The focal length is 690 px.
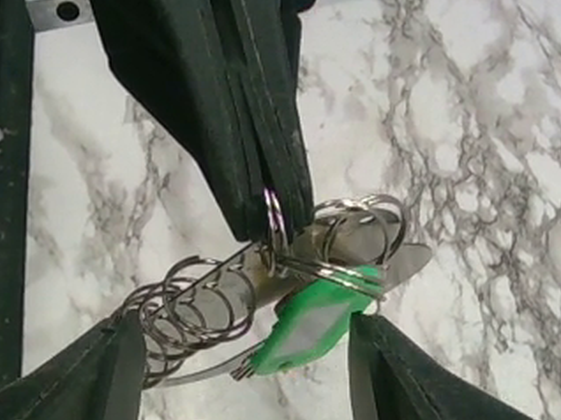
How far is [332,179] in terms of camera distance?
22.67 inches

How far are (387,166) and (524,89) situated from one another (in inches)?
7.67

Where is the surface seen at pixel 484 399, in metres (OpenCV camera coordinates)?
(0.028, 0.026, 0.094)

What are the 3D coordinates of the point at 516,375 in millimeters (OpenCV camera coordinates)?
(180, 126, 526)

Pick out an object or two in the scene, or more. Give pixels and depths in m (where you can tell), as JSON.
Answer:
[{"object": "keyring", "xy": [357, 230]}, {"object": "green key", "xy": [311, 316], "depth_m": 0.148}]

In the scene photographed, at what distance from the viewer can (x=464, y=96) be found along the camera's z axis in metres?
0.663

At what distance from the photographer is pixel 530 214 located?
0.610 m

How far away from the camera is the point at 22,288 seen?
469 millimetres

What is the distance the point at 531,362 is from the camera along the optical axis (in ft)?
1.755

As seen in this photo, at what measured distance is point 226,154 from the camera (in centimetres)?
13.7

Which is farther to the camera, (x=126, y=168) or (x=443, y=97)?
(x=443, y=97)

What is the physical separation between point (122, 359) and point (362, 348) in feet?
0.144

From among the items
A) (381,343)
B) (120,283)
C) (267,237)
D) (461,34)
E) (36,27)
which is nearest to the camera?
(381,343)

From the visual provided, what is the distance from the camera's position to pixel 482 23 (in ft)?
2.374

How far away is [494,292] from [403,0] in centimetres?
32.0

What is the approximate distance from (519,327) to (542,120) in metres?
0.227

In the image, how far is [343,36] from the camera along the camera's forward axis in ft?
2.173

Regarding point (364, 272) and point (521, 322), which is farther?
point (521, 322)
